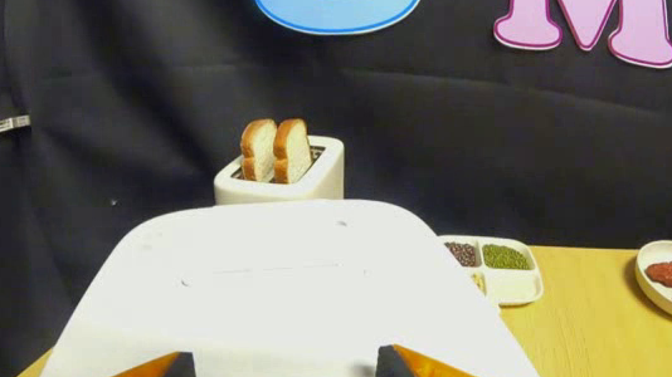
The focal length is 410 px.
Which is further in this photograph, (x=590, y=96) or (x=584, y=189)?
(x=584, y=189)

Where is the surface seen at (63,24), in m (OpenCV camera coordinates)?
(-0.506, -0.364, 0.580)

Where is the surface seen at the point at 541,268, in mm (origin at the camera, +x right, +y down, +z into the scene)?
(301, 128, 519)

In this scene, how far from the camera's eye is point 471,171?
24.06 inches

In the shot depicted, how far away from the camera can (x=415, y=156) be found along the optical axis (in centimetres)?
61.5

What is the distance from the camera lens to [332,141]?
1.805ft

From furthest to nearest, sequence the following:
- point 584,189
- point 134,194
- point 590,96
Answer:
point 134,194 → point 584,189 → point 590,96

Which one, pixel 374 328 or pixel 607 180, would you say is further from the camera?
pixel 607 180

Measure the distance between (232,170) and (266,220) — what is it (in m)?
0.17

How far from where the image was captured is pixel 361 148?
621 mm

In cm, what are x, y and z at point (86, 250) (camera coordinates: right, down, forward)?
(-53.0, 15.6, 73.5)

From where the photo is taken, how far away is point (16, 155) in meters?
0.64

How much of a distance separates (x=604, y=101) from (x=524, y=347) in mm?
436

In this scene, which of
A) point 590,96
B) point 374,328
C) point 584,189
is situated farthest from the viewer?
point 584,189

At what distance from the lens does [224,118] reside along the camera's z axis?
63.1cm

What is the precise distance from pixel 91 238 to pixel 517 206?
82.8 cm

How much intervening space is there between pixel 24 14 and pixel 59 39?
4.67 inches

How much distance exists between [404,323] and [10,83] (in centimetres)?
86.7

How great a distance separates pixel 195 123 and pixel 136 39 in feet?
0.67

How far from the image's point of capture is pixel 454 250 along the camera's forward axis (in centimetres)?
55.7

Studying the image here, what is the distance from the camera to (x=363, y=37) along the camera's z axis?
54.9 centimetres

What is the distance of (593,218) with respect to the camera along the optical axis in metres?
0.60
